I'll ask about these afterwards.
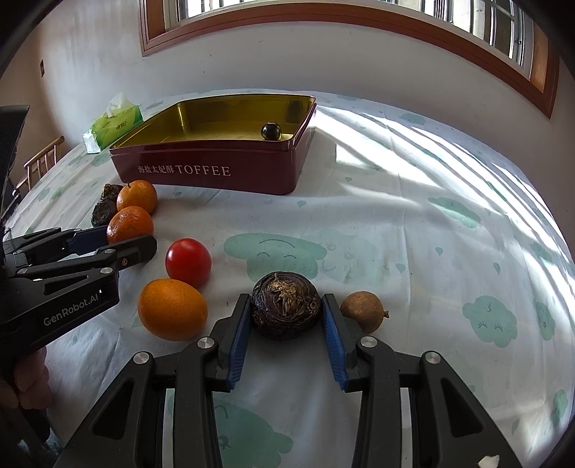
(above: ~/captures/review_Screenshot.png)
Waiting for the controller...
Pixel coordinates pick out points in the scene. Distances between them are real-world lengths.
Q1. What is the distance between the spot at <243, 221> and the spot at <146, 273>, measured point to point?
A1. about 8.7 cm

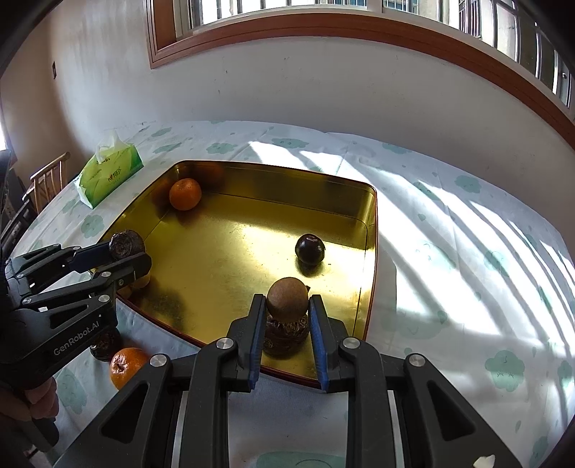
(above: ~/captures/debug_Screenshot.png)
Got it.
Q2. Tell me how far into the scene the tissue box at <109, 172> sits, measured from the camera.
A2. about 28.3 cm

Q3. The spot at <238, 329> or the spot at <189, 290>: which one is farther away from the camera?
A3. the spot at <189, 290>

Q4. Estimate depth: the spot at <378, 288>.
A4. about 18.0 cm

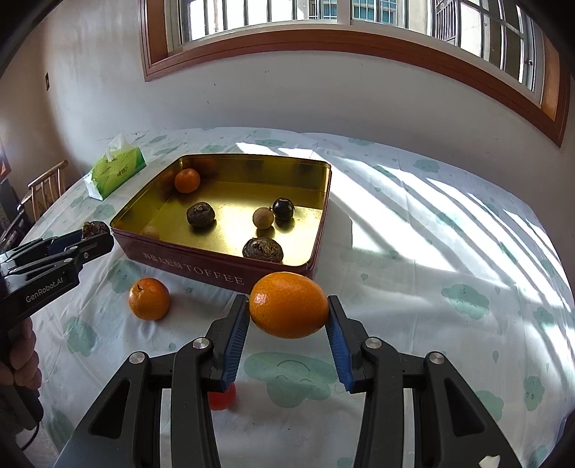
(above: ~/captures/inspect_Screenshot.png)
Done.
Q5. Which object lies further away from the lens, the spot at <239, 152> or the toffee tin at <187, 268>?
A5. the spot at <239, 152>

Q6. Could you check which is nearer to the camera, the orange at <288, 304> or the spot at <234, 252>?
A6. the orange at <288, 304>

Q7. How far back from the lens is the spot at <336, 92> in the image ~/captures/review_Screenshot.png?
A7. about 52.8 cm

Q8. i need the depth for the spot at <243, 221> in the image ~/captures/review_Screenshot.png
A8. about 17.3 cm

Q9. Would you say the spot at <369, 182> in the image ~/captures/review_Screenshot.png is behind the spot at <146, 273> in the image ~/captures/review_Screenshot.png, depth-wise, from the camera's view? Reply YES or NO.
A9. YES

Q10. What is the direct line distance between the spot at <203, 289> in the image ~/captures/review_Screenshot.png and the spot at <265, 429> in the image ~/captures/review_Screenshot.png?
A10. about 9.4 cm

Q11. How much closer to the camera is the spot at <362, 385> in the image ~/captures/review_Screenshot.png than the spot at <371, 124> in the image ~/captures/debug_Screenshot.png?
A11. 39.6 cm

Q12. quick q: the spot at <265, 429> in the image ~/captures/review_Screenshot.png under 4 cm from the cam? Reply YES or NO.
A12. NO

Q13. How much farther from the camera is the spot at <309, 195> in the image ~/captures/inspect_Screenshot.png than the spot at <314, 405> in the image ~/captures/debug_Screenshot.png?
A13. 17.9 cm

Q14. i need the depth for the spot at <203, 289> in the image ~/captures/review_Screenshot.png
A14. about 13.6 cm

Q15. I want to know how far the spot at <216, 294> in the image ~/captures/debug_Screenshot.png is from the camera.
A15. about 18.1 cm

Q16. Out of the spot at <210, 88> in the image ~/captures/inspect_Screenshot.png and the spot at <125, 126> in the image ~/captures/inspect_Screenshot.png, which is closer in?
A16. the spot at <210, 88> in the image ~/captures/inspect_Screenshot.png

